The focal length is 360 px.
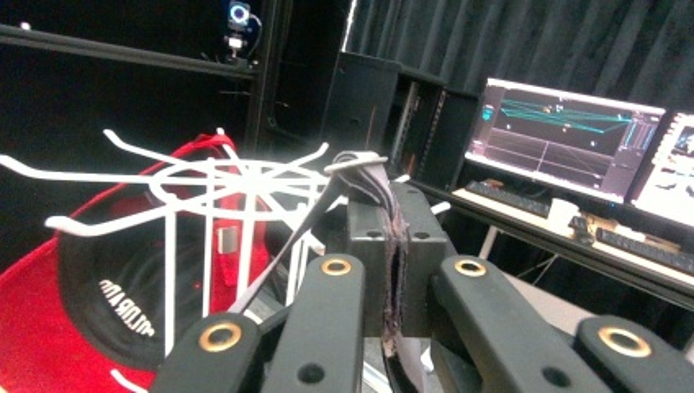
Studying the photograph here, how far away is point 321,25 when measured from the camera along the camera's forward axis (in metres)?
1.474

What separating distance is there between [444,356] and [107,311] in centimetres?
36.8

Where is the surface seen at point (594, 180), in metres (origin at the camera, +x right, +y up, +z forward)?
(0.916, 0.055, 1.302)

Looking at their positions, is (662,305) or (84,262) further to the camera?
(662,305)

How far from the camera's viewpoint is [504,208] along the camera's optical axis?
1.252 metres

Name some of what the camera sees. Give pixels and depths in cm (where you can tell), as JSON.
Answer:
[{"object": "red cap", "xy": [49, 326], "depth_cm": 30.9}, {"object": "grey strap", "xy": [365, 167]}]

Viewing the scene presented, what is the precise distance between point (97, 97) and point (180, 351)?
1.303 m

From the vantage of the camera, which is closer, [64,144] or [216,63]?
[64,144]

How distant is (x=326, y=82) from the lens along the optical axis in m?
1.509

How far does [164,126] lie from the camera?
50.76 inches

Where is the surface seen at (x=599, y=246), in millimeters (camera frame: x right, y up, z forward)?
(784, -156, 1093)

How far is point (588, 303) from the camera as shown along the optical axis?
160.5cm

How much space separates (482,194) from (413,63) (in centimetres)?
97.3

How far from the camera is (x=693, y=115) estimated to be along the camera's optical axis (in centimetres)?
114.1

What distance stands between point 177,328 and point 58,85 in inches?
39.54

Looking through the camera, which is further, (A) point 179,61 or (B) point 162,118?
(B) point 162,118

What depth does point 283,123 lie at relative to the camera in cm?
160.6

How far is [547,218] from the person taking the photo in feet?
4.021
